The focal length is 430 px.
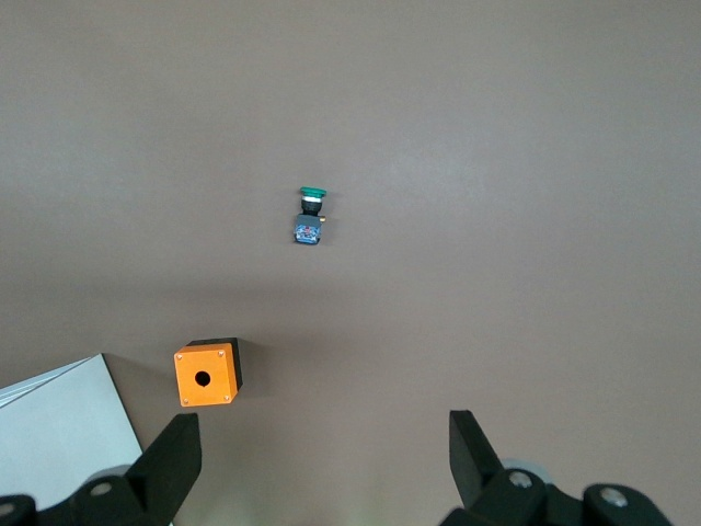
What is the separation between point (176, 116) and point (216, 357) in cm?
34.6

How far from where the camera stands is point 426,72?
1.942 ft

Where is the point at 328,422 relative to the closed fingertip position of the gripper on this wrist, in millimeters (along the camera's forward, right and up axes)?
(490, -28, -184)

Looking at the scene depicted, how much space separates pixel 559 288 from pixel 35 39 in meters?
0.831

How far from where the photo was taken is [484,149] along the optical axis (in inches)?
23.76

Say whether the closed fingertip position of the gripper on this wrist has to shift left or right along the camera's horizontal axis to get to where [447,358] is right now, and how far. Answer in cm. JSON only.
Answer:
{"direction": "right", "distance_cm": 15.3}

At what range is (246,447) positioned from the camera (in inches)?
25.96

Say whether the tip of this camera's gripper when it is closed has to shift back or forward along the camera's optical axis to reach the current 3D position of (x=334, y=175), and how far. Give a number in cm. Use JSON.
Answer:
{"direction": "forward", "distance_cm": 44.7}

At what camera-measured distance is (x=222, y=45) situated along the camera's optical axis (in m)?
0.591

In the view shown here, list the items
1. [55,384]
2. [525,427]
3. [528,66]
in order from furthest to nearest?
[525,427] > [528,66] > [55,384]

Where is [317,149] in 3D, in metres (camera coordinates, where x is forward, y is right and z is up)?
(0.607, -0.051, 0.165)

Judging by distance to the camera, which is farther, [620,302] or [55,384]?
[620,302]

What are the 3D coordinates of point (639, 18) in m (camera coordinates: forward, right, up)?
(0.580, 0.395, 0.340)

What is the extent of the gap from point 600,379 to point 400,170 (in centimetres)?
44.0

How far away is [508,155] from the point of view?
604mm

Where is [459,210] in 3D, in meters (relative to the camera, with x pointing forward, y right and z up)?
(0.614, 0.154, 0.078)

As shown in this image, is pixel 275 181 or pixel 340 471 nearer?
pixel 275 181

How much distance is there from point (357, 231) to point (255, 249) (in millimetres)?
152

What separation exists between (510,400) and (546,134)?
15.66 inches

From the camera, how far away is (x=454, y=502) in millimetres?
666

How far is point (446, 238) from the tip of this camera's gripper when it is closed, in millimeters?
488

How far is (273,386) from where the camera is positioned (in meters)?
0.647

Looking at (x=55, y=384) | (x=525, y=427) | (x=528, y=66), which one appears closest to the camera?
(x=55, y=384)

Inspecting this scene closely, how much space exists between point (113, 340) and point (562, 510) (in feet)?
2.244

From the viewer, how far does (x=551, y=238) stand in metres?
0.617

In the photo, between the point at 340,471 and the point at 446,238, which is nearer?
the point at 446,238

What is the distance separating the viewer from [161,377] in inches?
25.46
